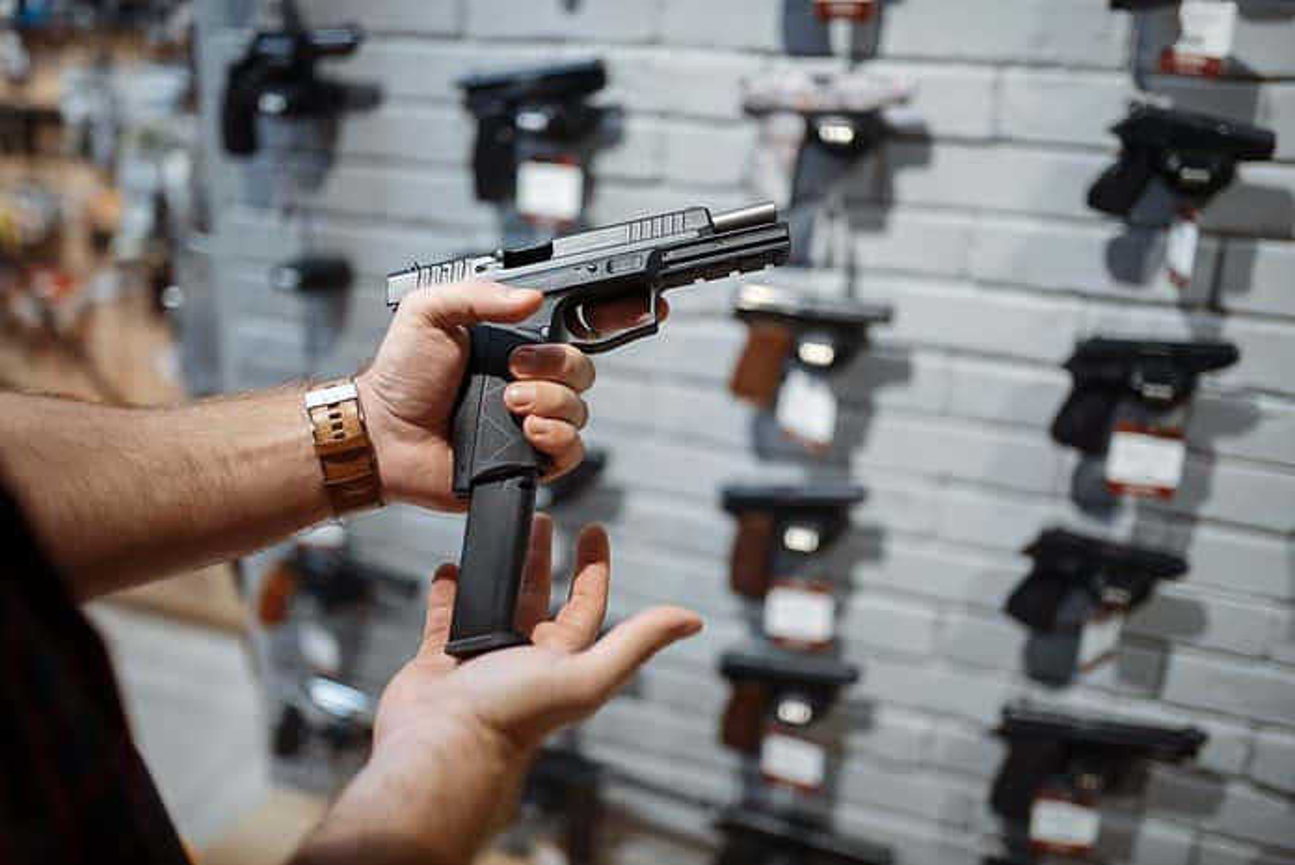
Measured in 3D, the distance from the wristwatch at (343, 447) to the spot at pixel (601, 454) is 0.269 m.
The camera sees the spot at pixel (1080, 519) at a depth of 0.781 m.
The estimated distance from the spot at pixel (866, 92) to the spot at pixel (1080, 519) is 0.292 m.
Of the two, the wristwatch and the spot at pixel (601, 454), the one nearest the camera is the wristwatch.
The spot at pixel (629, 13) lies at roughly 0.801 m from the camera.
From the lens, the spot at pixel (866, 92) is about 0.731 m away.
